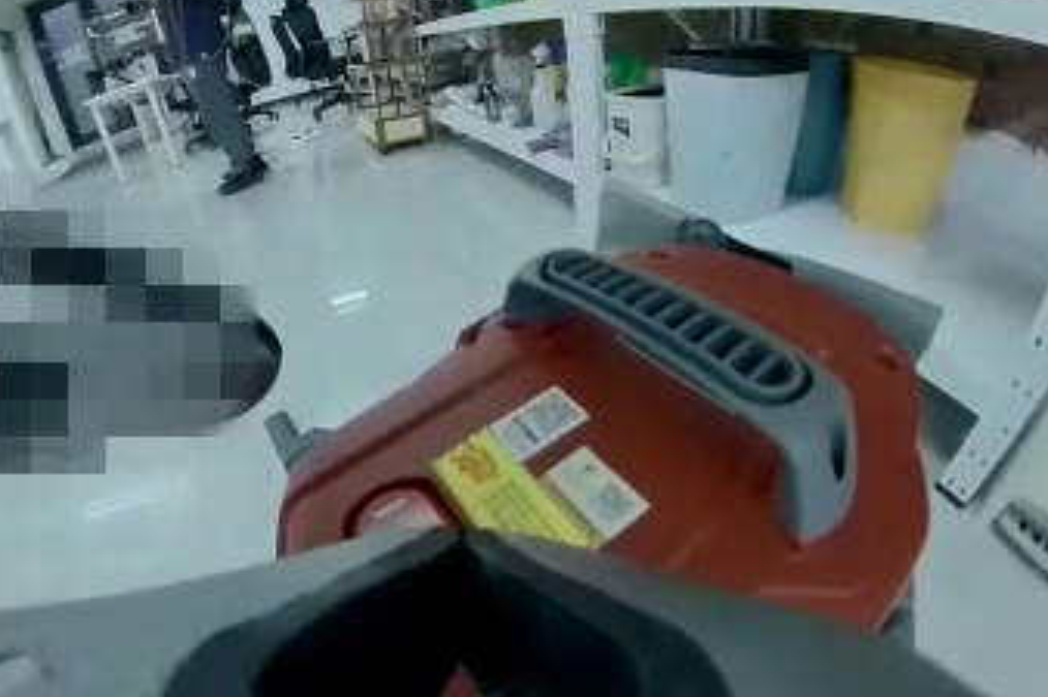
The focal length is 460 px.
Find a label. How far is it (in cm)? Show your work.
Pixel: (547, 413)
Edge pixels: (504, 445), (571, 401)
Size in the image = sqrt((571 - 504)^2 + (445 - 401)^2) = 80 px
Actual size: about 3.0 cm
Distance = focal length * actual size / size in the image = 460 * 3.0 / 80 = 17.2 cm
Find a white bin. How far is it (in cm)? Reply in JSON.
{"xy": [733, 100], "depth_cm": 64.8}
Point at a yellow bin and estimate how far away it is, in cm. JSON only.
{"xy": [891, 187], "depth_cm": 63.0}
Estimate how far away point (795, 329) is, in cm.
16.2
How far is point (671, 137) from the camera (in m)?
0.818
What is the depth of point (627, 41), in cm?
163.5
